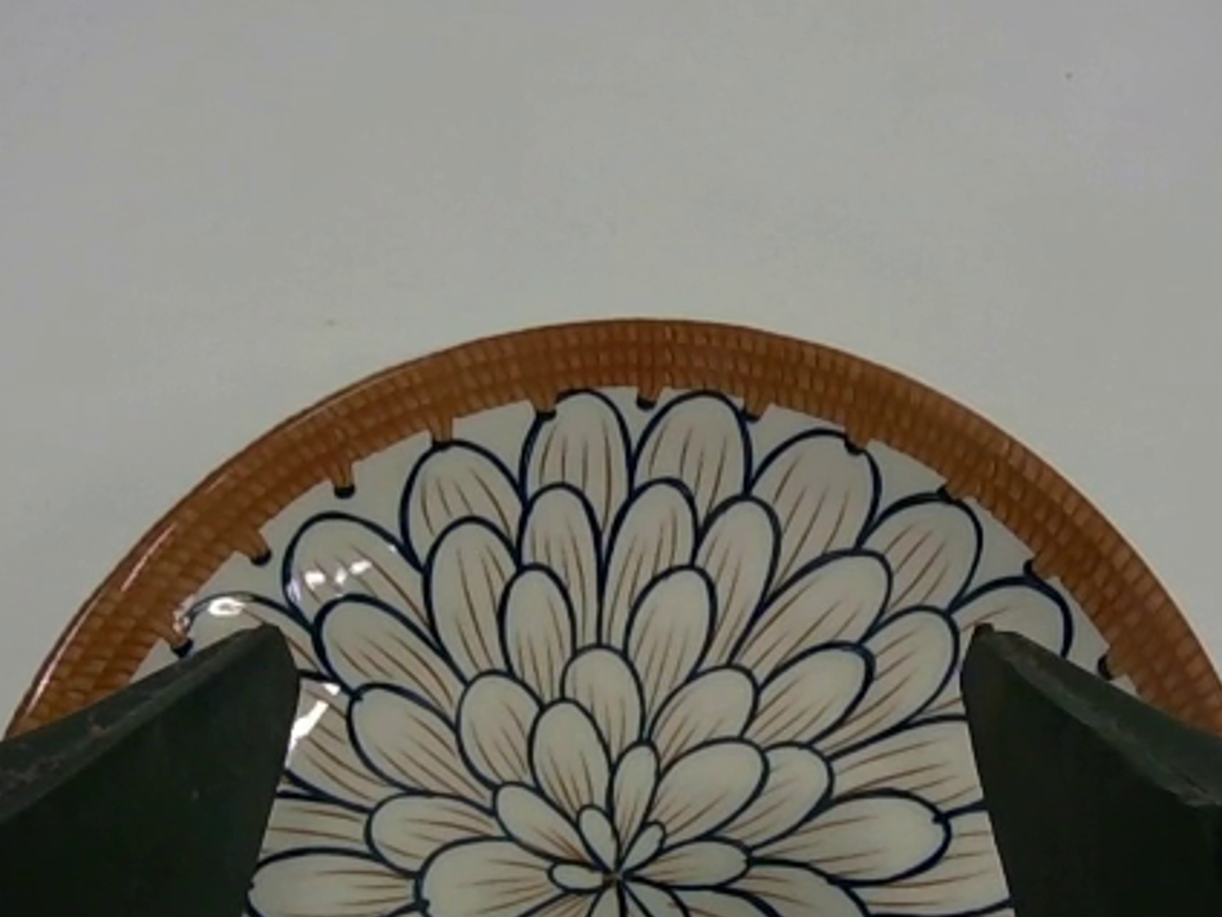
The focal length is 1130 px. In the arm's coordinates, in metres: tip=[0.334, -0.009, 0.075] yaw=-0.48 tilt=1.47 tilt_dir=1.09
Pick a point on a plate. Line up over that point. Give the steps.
Plate: pixel (632, 912)
Spot straight below the gripper: (651, 823)
Gap right in the image: about -0.004 m
Gap up in the image: about -0.014 m
Image right, in the arm's axes = (cos(yaw), sin(yaw)) = (cos(-0.48), sin(-0.48)) = (0.887, -0.462)
Image up, in the arm's axes = (-sin(yaw), cos(yaw)) = (0.462, 0.887)
Move = gap right * image right + gap up * image up = -0.004 * (0.887, -0.462) + (-0.014) * (0.462, 0.887) = (-0.010, -0.011) m
Goal = tip + move = (0.334, -0.009) + (-0.010, -0.011) = (0.324, -0.020) m
Length of the move = sqrt((-0.010)^2 + (-0.011)^2) = 0.015 m
Lined up before moving (within 0.02 m)? 0.015 < 0.02, so yes
